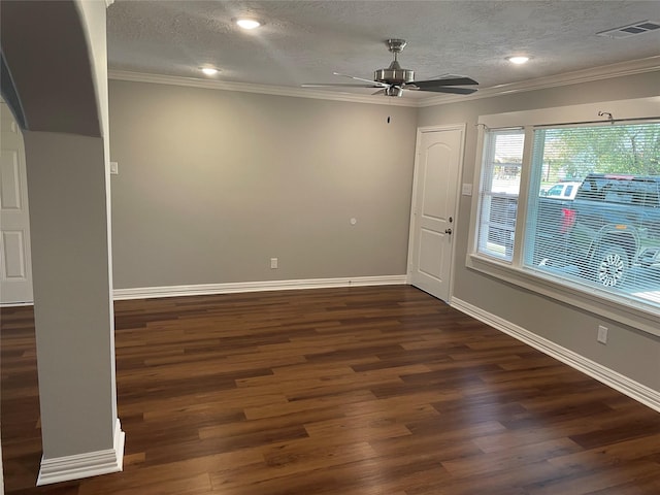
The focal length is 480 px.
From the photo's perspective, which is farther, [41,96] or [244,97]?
[244,97]

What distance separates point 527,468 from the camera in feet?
8.68

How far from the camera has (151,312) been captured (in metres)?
4.89

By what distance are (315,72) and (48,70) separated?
2.83 m

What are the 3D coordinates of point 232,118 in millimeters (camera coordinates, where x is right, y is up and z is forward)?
(-1087, 1444, 5402)

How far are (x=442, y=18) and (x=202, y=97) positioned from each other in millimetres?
3301

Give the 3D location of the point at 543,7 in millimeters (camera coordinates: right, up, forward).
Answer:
(1072, 1201, 2426)

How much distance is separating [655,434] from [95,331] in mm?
3332

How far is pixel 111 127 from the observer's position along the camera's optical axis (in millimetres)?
4980

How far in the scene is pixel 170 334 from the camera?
4.35 metres

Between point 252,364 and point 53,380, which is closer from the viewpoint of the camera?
point 53,380

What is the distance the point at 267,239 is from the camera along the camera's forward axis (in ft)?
19.0

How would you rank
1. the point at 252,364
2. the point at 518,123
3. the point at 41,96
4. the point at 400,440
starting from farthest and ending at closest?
the point at 518,123, the point at 252,364, the point at 400,440, the point at 41,96

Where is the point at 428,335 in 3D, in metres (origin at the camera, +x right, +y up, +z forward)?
(0.94, -0.84, 4.64)

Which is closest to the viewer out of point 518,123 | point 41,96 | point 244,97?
point 41,96

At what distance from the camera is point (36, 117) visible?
6.59 ft

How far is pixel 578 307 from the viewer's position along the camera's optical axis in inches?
158

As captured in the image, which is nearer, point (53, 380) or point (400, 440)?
point (53, 380)

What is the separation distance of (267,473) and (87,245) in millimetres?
1454

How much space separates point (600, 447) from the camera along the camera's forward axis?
2879mm

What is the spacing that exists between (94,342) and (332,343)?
234 centimetres

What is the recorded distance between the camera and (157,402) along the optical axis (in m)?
3.17

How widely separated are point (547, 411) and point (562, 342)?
3.60ft
